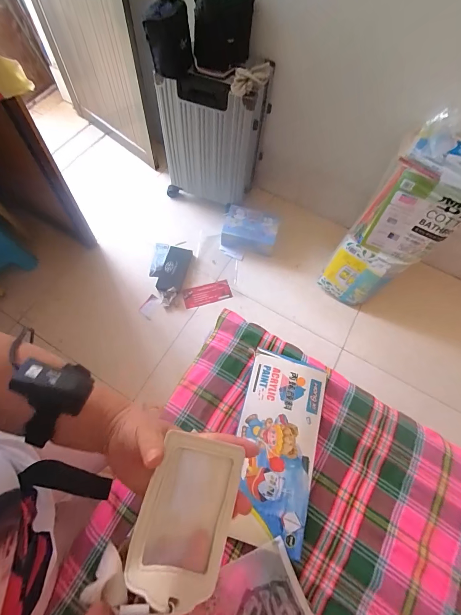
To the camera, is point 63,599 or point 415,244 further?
point 415,244

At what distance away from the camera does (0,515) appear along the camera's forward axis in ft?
0.682

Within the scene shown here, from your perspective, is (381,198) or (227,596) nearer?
(227,596)

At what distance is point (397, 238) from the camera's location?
105.3 centimetres

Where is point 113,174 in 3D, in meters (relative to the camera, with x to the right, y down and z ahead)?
(-0.699, -0.797, 1.697)

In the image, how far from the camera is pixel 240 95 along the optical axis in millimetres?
946

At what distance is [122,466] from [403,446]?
1.745 ft

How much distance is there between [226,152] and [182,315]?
0.718 metres

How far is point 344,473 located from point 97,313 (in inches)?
43.07

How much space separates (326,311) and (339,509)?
869 mm

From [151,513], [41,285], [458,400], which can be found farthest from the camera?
[41,285]

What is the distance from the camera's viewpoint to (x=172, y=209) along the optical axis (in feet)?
5.143

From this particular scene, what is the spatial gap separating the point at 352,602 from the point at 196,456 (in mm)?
445

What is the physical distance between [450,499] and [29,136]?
1.376 metres

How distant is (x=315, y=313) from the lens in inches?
52.40

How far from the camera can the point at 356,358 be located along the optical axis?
4.013ft

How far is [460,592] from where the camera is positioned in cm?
52.7

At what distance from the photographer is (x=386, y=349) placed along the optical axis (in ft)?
3.995

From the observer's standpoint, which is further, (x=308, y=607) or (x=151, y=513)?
(x=308, y=607)

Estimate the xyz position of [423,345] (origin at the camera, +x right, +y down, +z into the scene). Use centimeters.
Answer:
(75.5, 14.2, 122.2)

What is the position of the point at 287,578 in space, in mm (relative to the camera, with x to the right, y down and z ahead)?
(86, 412, 488)

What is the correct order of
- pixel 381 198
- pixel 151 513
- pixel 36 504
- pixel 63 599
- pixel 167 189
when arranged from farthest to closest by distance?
pixel 167 189 → pixel 381 198 → pixel 63 599 → pixel 36 504 → pixel 151 513

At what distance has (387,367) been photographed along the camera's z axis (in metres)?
1.198
